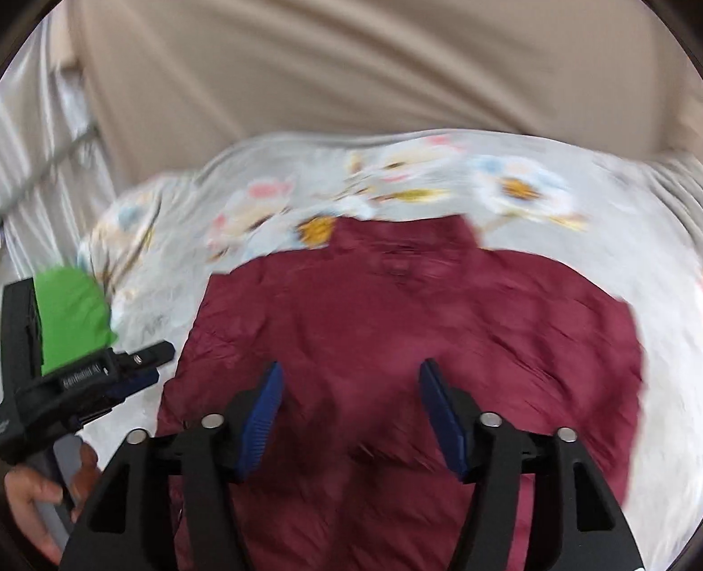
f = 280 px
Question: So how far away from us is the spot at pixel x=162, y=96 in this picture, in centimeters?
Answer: 43.2 centimeters

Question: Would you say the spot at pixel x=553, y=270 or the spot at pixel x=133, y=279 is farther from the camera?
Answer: The spot at pixel x=133, y=279

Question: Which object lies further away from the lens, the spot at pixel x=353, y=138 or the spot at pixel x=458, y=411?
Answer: The spot at pixel x=353, y=138

